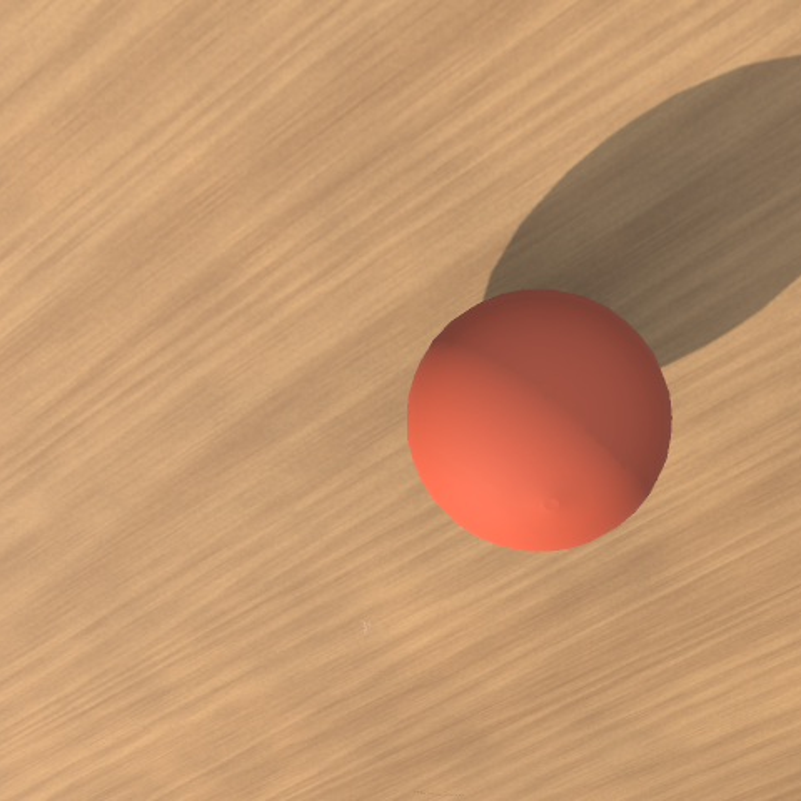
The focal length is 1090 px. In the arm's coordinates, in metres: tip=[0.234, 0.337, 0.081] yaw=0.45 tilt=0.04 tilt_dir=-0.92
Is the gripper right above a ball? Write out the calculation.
Ball: at (539, 419)
Spot straight below the gripper: (393, 280)
Error right in the picture ≈ 0.020 m
Error up in the picture ≈ -0.001 m
Picture right, in the arm's axes = (cos(yaw), sin(yaw)) = (cos(0.45), sin(0.45)) = (0.900, 0.435)
Picture up, in the arm's axes = (-sin(yaw), cos(yaw)) = (-0.435, 0.900)
Move = error right × picture right + error up × picture up = 0.020 × (0.900, 0.435) + (-0.001) × (-0.435, 0.900) = (0.018, 0.008) m
New position = tip + move = (0.234, 0.337) + (0.018, 0.008) = (0.252, 0.345) m
Distance to move = √(0.018² + 0.008²) = 0.01970 m
Lined up (within 0.02 m)? 0.01970 < 0.02, so yes
